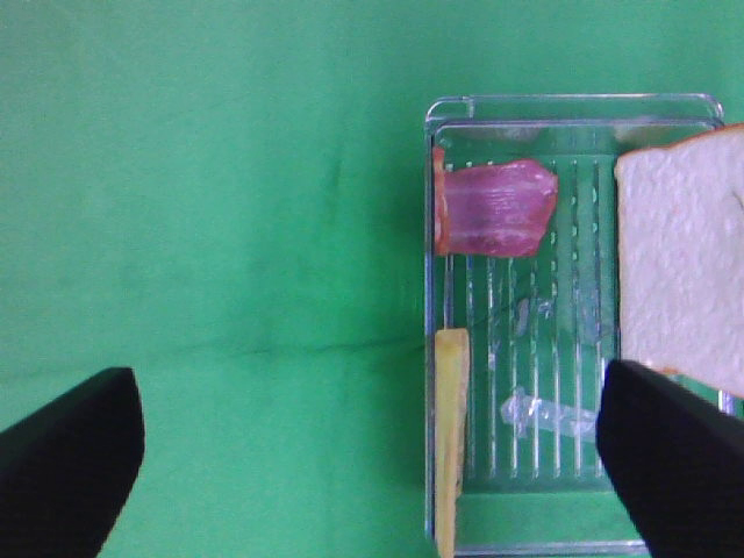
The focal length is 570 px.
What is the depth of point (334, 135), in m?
0.301
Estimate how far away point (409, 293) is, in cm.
29.9
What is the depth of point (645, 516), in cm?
10.6
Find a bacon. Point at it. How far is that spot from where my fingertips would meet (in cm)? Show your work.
Where the fingertips would meet: pixel (369, 404), depth ~ 12.1 cm
Bacon: pixel (494, 208), depth ~ 29.6 cm
Forward = object depth - fingertip depth = 29.6 - 12.1 = 17.5 cm
Right of the fingertips ~ 6.5 cm
Down from the fingertips ~ -5.5 cm
Straight-line distance = sqrt(forward**2 + right**2 + down**2) = sqrt(17.5**2 + 6.5**2 + (-5.5)**2) = 19.5 cm
